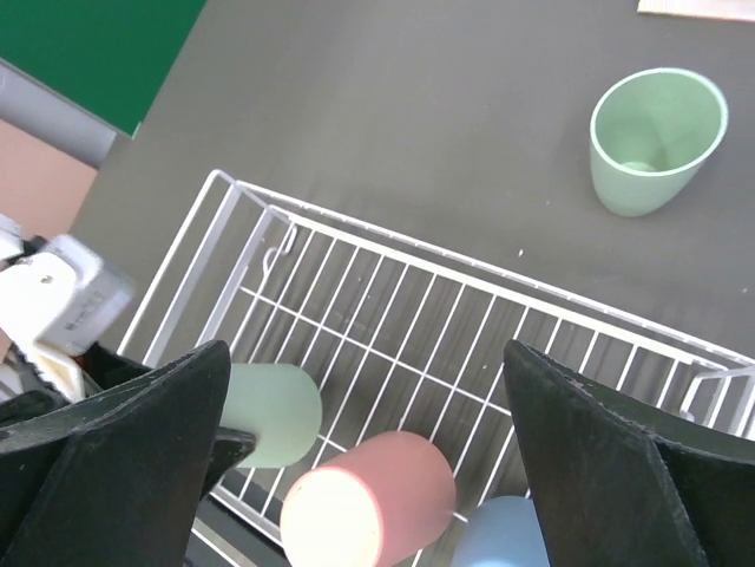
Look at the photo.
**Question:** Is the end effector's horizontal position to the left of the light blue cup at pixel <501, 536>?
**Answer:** Yes.

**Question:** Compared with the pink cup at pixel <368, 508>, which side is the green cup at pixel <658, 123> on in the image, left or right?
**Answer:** Right.

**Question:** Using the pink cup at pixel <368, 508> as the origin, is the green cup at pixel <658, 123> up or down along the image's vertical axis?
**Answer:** Up.

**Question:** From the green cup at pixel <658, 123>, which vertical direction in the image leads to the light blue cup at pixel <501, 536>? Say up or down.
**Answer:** Down.

